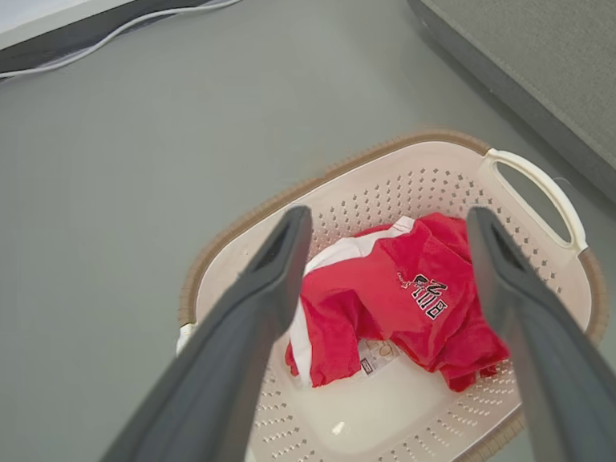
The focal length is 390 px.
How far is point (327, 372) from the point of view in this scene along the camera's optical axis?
0.36 meters

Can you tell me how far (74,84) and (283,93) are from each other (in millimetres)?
315

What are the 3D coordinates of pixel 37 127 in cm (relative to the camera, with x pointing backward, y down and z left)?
(-59.3, -14.6, 37.3)

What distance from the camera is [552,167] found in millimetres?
446

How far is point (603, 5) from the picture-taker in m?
0.26

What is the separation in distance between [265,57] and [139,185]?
0.850ft

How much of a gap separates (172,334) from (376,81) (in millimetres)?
413

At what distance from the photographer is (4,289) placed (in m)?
0.49

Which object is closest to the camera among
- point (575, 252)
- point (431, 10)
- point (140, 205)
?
point (575, 252)

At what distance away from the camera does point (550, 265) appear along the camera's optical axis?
30.0 centimetres

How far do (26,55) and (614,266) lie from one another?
85.4 centimetres

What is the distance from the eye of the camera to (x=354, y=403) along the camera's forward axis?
0.38 meters

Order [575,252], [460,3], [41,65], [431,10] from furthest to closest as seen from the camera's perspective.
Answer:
[41,65] > [431,10] > [460,3] > [575,252]

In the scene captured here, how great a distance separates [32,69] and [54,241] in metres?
0.31

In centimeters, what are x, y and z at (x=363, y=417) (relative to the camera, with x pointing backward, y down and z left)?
(-37.3, 17.3, -5.3)

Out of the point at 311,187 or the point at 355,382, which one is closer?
the point at 311,187

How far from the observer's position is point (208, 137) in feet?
1.79

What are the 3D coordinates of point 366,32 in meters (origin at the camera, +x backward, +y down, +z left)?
(-0.589, -0.313, -0.092)

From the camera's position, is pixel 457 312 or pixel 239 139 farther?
pixel 239 139

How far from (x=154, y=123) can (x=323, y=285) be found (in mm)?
373

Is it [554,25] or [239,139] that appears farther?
[239,139]

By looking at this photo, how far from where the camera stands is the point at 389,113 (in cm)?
52.0

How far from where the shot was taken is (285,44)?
0.60 metres
